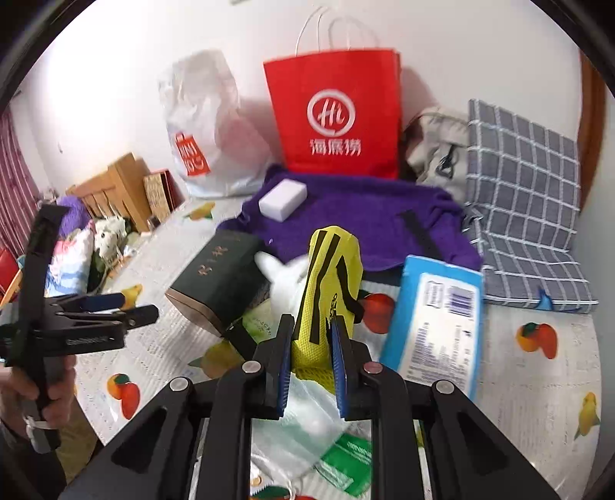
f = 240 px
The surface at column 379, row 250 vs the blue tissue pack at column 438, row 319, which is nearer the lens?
The blue tissue pack at column 438, row 319.
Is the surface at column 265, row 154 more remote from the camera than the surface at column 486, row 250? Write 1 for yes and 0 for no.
1
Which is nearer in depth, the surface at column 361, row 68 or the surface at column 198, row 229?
The surface at column 361, row 68.
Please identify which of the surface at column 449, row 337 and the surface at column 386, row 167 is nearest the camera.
The surface at column 449, row 337.
